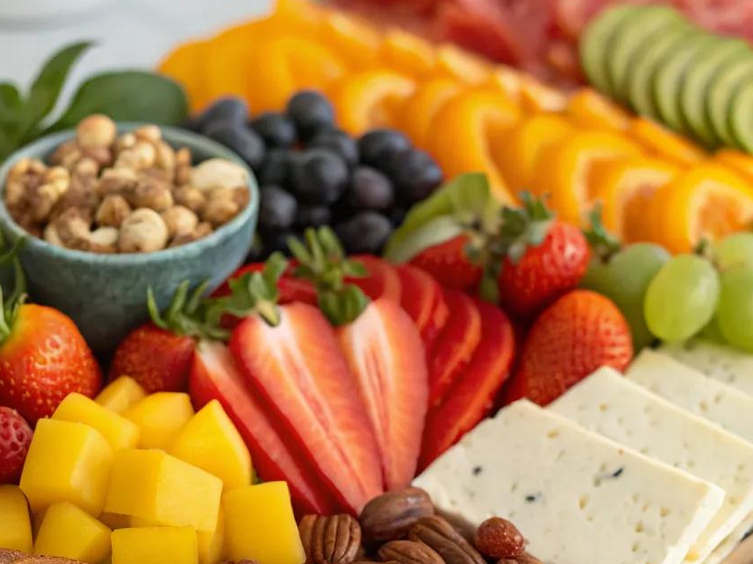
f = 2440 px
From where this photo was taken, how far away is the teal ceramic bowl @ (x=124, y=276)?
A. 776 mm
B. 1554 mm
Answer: A
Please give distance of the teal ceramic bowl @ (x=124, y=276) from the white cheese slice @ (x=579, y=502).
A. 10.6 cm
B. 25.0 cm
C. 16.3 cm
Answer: C
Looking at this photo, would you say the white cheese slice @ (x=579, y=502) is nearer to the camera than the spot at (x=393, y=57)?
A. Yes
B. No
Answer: A
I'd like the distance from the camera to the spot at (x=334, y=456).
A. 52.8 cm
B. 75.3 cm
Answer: B
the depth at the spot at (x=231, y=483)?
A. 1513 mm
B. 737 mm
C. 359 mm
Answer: B
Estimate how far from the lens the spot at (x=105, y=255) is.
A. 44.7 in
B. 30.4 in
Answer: B
